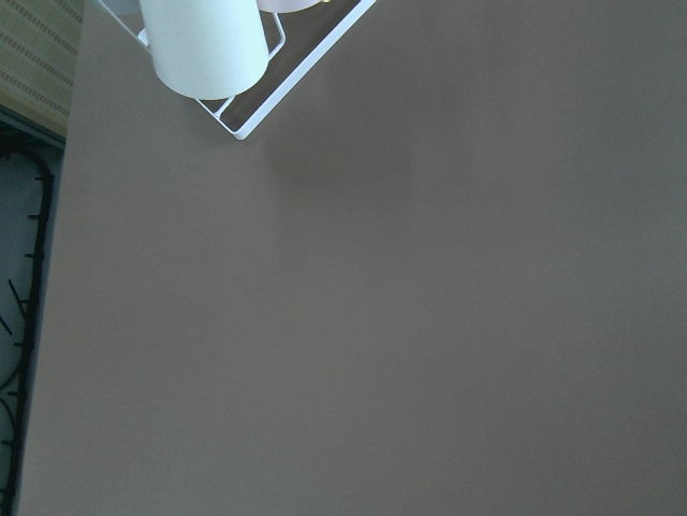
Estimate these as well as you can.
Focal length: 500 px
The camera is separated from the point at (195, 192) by 42 centimetres.
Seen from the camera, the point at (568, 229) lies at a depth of 39 centimetres.
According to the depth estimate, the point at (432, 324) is 39 centimetres from the camera.
